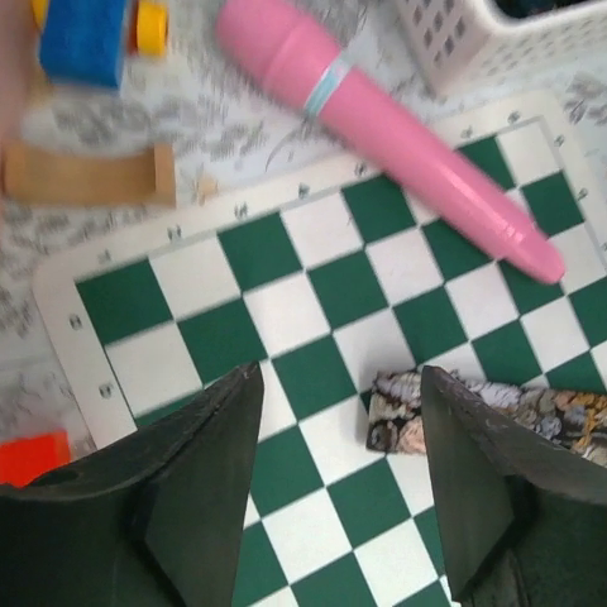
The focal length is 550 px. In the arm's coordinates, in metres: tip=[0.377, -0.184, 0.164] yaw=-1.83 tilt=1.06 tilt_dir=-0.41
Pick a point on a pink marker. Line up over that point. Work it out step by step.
Pink marker: pixel (280, 44)
Going straight down, the gripper lands at: (270, 390)
Offset right in the image ≈ -0.006 m
Offset up in the image ≈ 0.169 m
Image right, in the arm's axes = (cos(yaw), sin(yaw)) = (cos(-1.83), sin(-1.83)) = (-0.256, -0.967)
Image up, in the arm's axes = (-sin(yaw), cos(yaw)) = (0.967, -0.256)
Move = offset right * image right + offset up * image up = -0.006 * (-0.256, -0.967) + 0.169 * (0.967, -0.256) = (0.165, -0.037) m
New position = tip + move = (0.377, -0.184) + (0.165, -0.037) = (0.542, -0.221) m
Length of the move = sqrt(0.165^2 + (-0.037)^2) = 0.169 m
Lined up before moving (within 0.02 m)? 0.169 >= 0.02, so no
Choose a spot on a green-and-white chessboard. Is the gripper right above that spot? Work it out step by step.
Green-and-white chessboard: pixel (309, 277)
Going straight down, the gripper lands at: (270, 390)
Offset right in the image ≈ 0.020 m
Offset up in the image ≈ 0.061 m
Image right, in the arm's axes = (cos(yaw), sin(yaw)) = (cos(-1.83), sin(-1.83)) = (-0.256, -0.967)
Image up, in the arm's axes = (-sin(yaw), cos(yaw)) = (0.967, -0.256)
Move = offset right * image right + offset up * image up = 0.020 * (-0.256, -0.967) + 0.061 * (0.967, -0.256) = (0.054, -0.035) m
New position = tip + move = (0.377, -0.184) + (0.054, -0.035) = (0.431, -0.219) m
Length of the move = sqrt(0.054^2 + (-0.035)^2) = 0.064 m
Lined up (within 0.02 m)? 0.064 >= 0.02, so no
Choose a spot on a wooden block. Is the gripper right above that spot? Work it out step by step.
Wooden block: pixel (48, 177)
Going straight down, the gripper lands at: (270, 390)
Offset right in the image ≈ -0.111 m
Offset up in the image ≈ 0.099 m
Image right, in the arm's axes = (cos(yaw), sin(yaw)) = (cos(-1.83), sin(-1.83)) = (-0.256, -0.967)
Image up, in the arm's axes = (-sin(yaw), cos(yaw)) = (0.967, -0.256)
Move = offset right * image right + offset up * image up = -0.111 * (-0.256, -0.967) + 0.099 * (0.967, -0.256) = (0.124, 0.082) m
New position = tip + move = (0.377, -0.184) + (0.124, 0.082) = (0.501, -0.102) m
Length of the move = sqrt(0.124^2 + 0.082^2) = 0.149 m
Lined up (within 0.02 m)? 0.149 >= 0.02, so no
